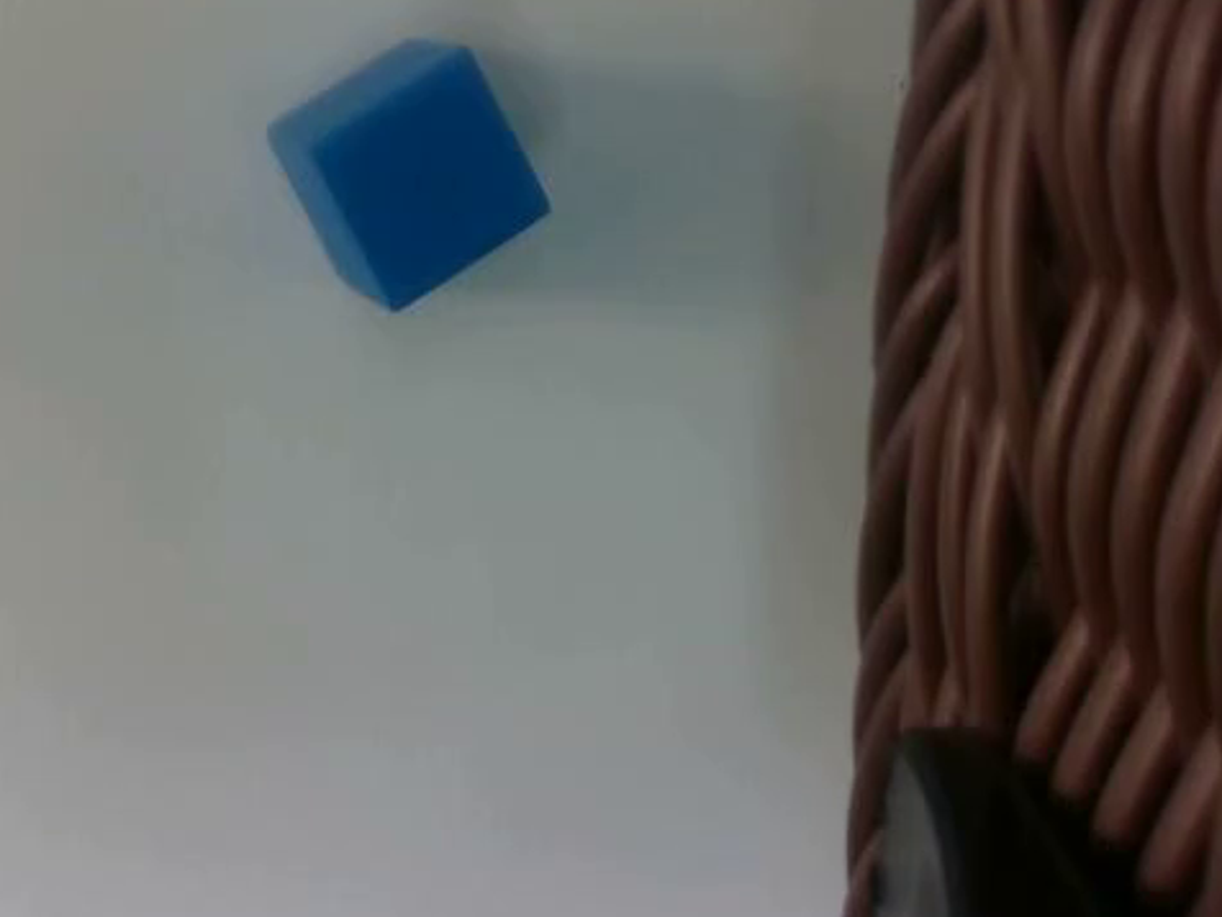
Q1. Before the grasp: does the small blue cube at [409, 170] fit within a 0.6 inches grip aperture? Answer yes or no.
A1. No.

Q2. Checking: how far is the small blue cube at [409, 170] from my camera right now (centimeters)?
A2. 23.7

